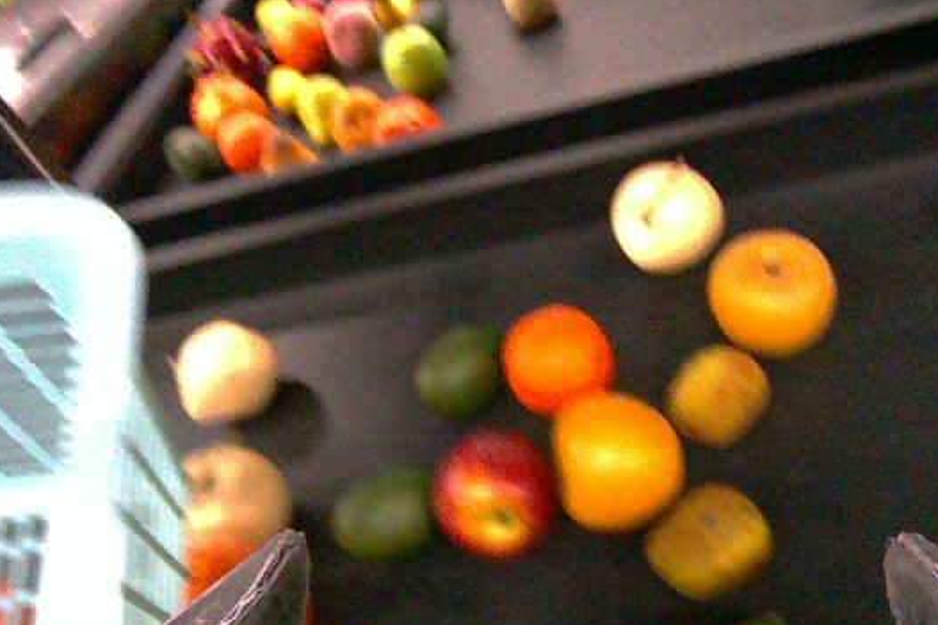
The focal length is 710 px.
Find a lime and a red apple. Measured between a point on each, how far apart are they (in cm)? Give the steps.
Lime: pixel (381, 520), depth ≈ 46.0 cm
Red apple: pixel (495, 488), depth ≈ 42.7 cm
Difference in the image plane ≈ 8.0 cm
Depth difference = 46.0 - 42.7 = 3.3 cm
Straight-line distance = sqrt(difference in the image plane^2 + depth difference^2) = sqrt(8.0^2 + 3.3^2) = 8.7 cm
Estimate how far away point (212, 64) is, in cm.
95.5
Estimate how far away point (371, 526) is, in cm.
46.1
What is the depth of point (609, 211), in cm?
63.6
